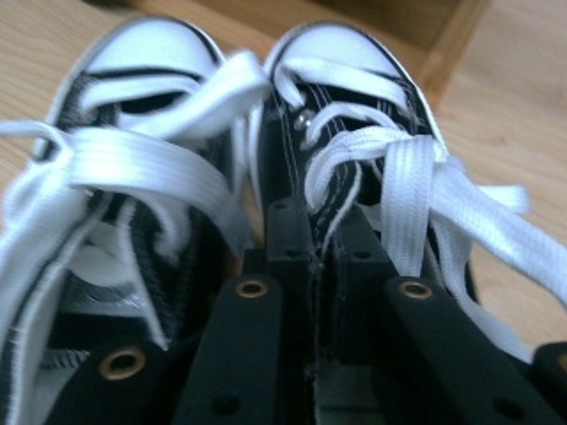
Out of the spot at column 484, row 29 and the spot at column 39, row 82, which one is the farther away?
the spot at column 484, row 29
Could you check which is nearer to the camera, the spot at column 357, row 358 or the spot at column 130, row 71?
the spot at column 357, row 358
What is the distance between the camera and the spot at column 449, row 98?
about 25.0 cm
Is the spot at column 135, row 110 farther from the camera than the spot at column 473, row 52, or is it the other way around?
the spot at column 473, row 52
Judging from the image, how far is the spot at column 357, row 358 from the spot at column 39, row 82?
about 22.7 cm
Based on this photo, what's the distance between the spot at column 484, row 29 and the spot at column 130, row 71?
about 26.7 cm
